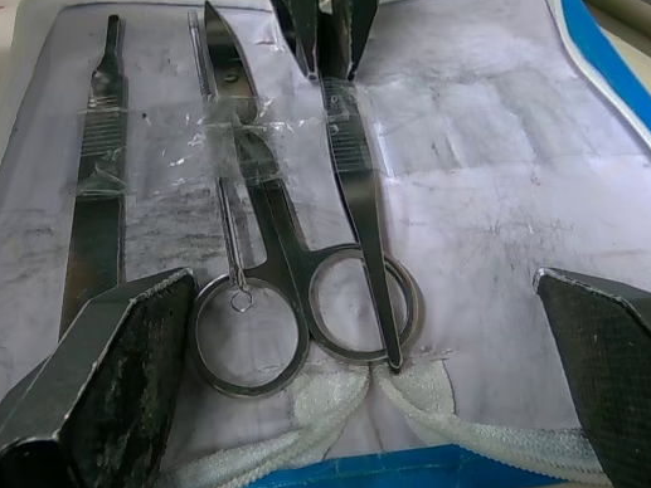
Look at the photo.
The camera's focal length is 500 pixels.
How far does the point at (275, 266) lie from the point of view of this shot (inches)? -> Around 4.0 inches.
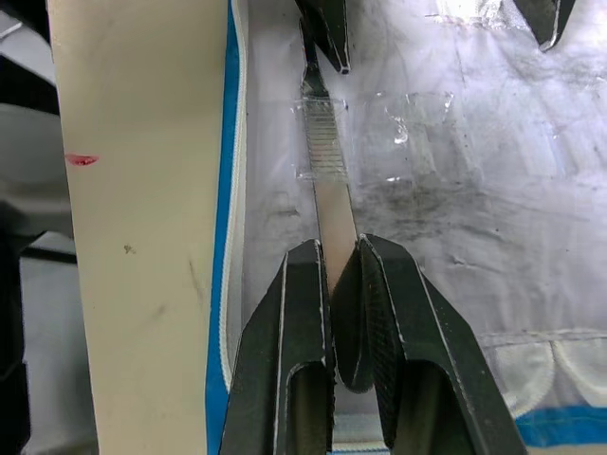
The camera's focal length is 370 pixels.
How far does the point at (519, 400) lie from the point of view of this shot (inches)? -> Around 3.6 inches.
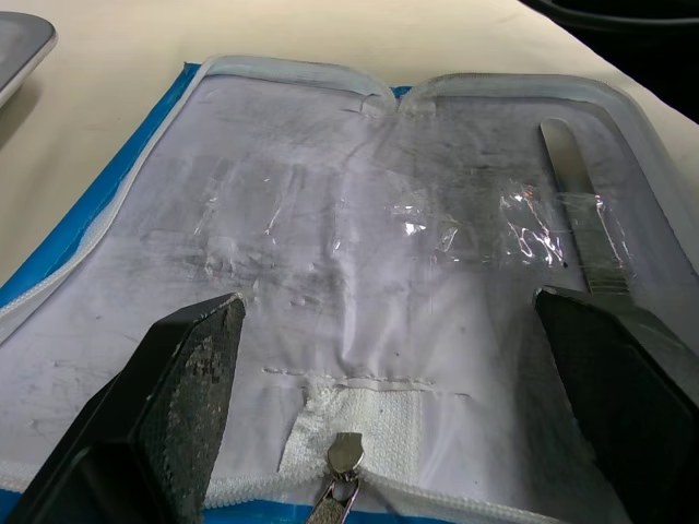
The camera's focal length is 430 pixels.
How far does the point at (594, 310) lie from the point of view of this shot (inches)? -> Around 3.1 inches.
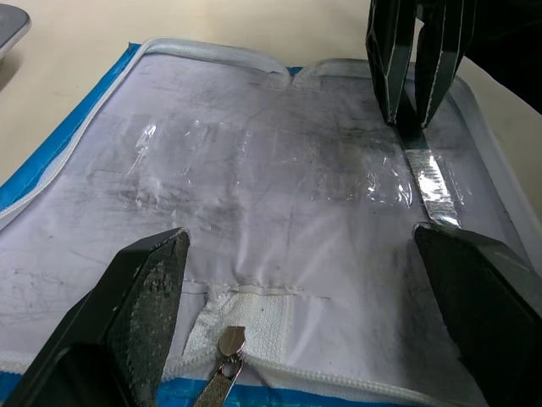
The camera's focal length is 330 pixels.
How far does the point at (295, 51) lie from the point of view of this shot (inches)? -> Around 8.0 inches.
